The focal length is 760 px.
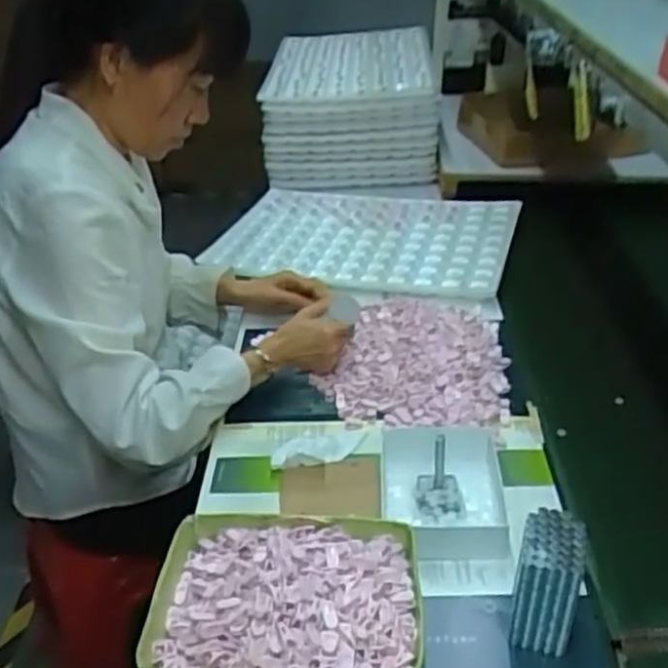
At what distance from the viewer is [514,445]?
88.3cm

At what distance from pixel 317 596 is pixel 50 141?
0.597m

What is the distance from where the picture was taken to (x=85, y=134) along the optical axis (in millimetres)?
920

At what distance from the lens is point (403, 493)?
2.722 ft

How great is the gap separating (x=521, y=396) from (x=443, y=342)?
122 mm

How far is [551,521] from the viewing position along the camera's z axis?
64.7 cm

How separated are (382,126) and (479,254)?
0.354 m

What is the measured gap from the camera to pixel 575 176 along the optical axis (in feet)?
4.489

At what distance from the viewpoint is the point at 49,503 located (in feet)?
3.447

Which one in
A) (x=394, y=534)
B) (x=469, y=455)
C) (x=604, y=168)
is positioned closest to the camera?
(x=394, y=534)

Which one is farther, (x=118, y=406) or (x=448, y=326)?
(x=448, y=326)

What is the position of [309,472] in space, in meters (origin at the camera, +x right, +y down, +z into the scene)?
(-0.028, 0.159, 0.872)

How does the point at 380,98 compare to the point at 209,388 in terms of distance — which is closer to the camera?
the point at 209,388

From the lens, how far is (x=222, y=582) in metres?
0.692

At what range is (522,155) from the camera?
135.6cm

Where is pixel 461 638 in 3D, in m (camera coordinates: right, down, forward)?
(0.116, 0.276, 0.686)

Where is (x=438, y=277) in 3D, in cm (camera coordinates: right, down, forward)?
(16.4, -8.9, 119.6)

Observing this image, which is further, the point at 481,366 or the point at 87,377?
the point at 481,366

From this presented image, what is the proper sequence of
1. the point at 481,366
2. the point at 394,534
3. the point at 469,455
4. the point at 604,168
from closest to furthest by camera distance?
the point at 394,534, the point at 469,455, the point at 481,366, the point at 604,168

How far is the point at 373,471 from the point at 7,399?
19.73 inches

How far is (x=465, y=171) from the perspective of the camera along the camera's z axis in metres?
1.372

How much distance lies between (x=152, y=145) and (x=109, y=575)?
62.6 cm

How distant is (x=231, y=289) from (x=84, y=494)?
364 millimetres
